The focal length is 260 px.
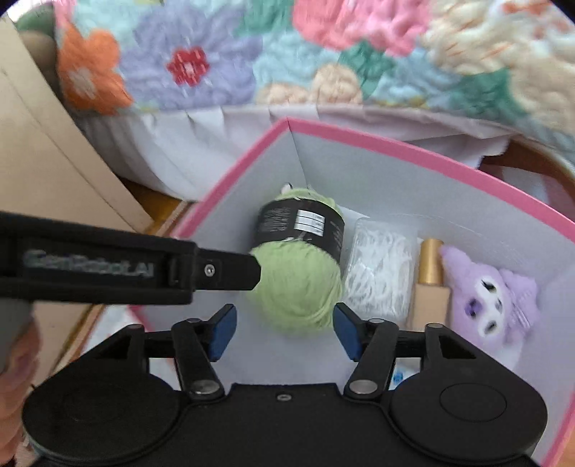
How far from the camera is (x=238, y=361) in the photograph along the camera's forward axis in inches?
8.97

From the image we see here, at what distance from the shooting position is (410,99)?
0.575 feet

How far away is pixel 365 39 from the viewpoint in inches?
6.09

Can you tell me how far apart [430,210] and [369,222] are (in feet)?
0.207

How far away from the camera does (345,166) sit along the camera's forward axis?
0.719ft

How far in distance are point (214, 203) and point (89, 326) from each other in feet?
0.912

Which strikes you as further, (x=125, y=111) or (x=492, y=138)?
(x=125, y=111)

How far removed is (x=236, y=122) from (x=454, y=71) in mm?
215

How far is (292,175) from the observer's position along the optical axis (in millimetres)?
256

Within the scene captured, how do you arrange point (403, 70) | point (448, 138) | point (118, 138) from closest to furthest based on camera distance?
1. point (403, 70)
2. point (448, 138)
3. point (118, 138)

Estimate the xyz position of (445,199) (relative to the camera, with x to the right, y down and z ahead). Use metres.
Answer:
(0.122, -0.038, 0.173)

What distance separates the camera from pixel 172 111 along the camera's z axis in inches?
10.18

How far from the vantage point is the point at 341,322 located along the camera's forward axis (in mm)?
121

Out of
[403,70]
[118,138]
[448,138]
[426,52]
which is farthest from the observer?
[118,138]

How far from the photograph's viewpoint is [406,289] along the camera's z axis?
0.196 m

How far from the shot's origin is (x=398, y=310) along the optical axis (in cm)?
19.1

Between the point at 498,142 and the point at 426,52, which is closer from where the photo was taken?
the point at 426,52

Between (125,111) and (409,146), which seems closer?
(409,146)

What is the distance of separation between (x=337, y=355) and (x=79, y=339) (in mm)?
344

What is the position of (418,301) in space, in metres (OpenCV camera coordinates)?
(0.104, 0.040, 0.186)

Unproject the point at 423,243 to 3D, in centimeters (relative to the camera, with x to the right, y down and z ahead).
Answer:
(12.1, -0.5, 21.0)

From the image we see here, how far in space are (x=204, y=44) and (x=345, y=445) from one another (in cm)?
29.6

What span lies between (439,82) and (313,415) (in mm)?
208
